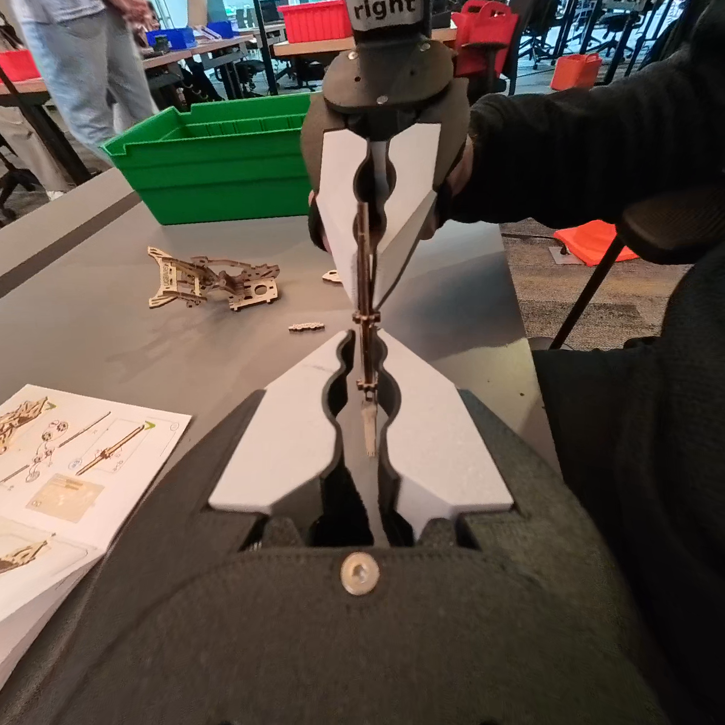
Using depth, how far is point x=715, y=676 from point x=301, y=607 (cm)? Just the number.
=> 17.1
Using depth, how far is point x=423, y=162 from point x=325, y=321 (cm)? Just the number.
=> 16.2
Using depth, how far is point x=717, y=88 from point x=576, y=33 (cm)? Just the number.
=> 671.2
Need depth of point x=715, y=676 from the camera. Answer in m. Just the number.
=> 0.111
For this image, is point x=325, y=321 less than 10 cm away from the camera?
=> no
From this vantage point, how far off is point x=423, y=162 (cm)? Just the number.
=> 15.1
